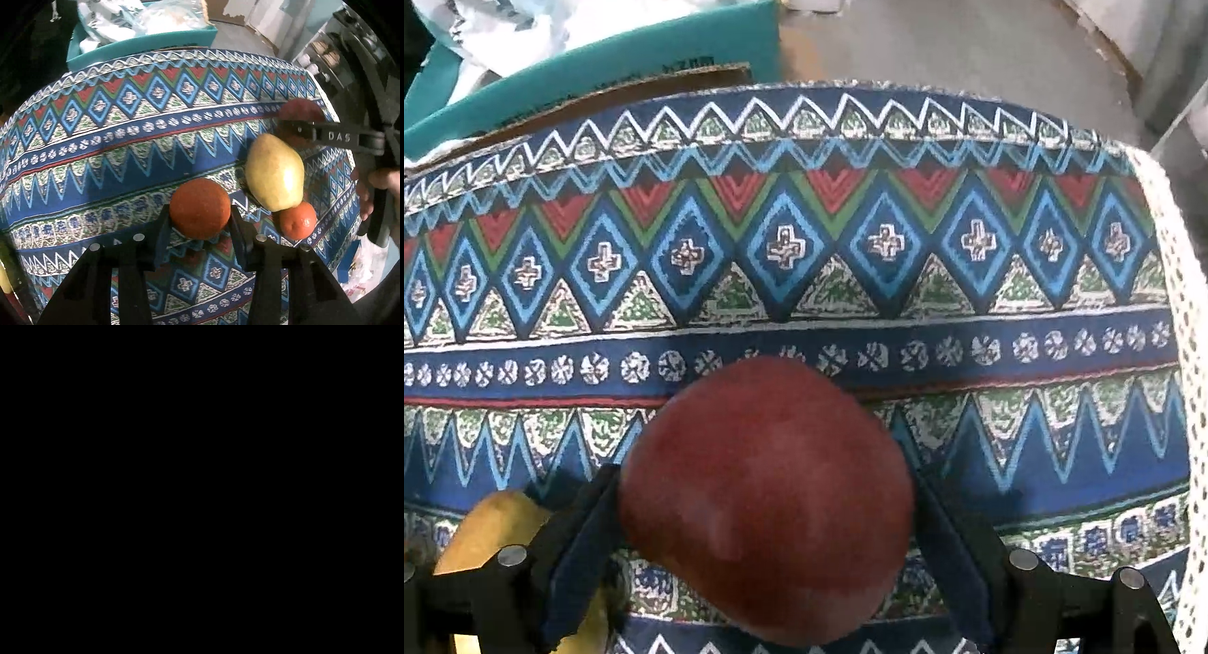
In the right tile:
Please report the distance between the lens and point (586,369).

Around 14 centimeters.

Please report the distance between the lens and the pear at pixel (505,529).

Around 9 centimeters.

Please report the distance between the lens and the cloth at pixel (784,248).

Around 15 centimeters.

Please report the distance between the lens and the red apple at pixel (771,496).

Around 7 centimeters.

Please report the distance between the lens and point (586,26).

Around 24 centimeters.

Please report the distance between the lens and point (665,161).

Around 15 centimeters.

